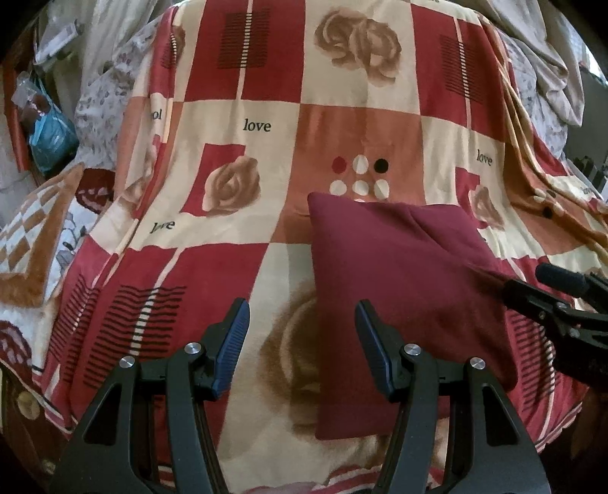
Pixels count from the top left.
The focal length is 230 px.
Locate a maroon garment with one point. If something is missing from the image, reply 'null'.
(x=399, y=281)
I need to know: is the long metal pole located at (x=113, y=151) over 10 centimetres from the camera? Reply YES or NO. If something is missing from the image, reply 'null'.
null
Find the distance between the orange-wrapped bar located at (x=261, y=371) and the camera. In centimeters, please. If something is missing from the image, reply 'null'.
null
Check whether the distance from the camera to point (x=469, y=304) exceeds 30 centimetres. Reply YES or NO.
NO.
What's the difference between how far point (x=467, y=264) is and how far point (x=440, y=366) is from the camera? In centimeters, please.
10.5 centimetres.
